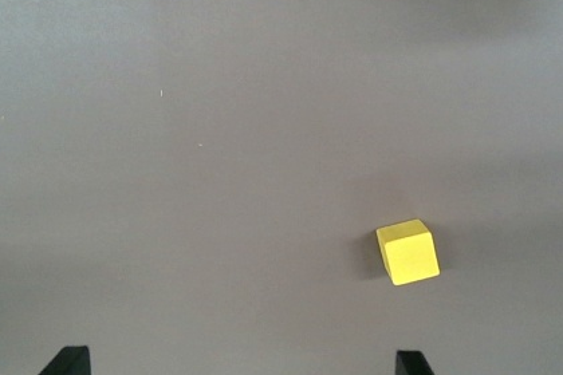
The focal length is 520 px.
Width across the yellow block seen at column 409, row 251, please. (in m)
0.055 m
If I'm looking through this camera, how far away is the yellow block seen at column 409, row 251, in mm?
534 mm
